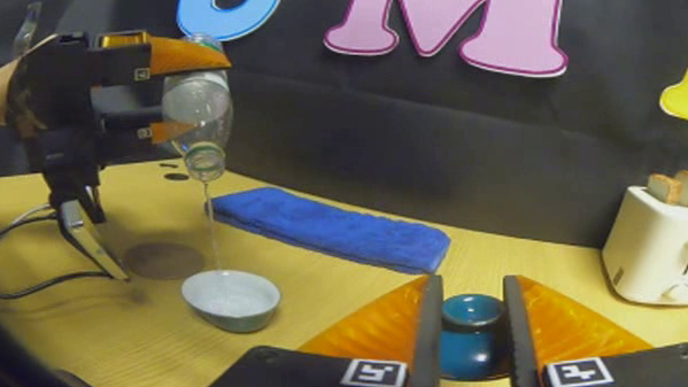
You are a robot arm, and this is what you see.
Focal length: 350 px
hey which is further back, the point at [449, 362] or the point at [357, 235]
the point at [357, 235]
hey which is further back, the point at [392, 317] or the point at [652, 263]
the point at [652, 263]
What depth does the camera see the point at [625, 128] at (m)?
0.374m
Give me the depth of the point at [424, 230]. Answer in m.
0.502m
